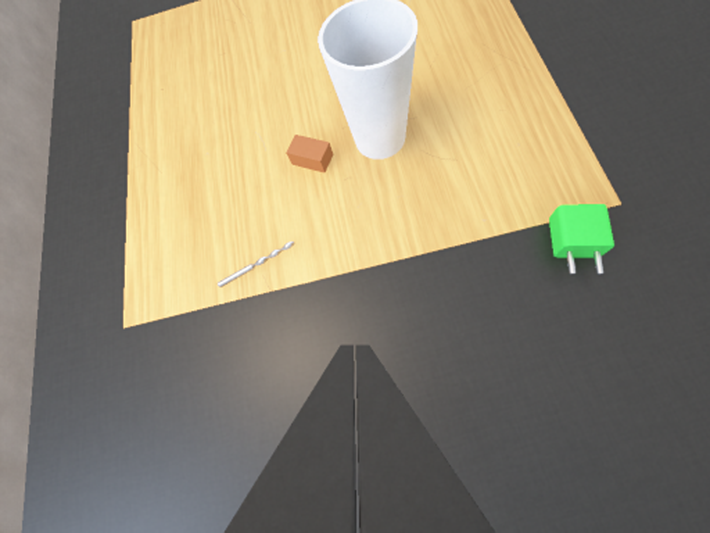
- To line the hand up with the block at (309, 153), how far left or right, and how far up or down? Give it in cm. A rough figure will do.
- The move is 4 cm left and 4 cm up.
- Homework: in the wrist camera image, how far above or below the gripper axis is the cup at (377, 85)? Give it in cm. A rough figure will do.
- Move 9 cm up.
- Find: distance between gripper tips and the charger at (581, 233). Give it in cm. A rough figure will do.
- The gap is 23 cm.
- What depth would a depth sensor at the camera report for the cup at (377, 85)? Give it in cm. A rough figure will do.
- It's 26 cm away.
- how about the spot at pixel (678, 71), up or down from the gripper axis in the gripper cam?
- In the picture, up.
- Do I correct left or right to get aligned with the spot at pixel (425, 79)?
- Right, I think.
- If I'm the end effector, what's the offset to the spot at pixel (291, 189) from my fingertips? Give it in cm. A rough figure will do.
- 6 cm left, 1 cm up and 26 cm forward, relative to the hand.
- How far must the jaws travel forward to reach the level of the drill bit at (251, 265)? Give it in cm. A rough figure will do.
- Approximately 20 cm.
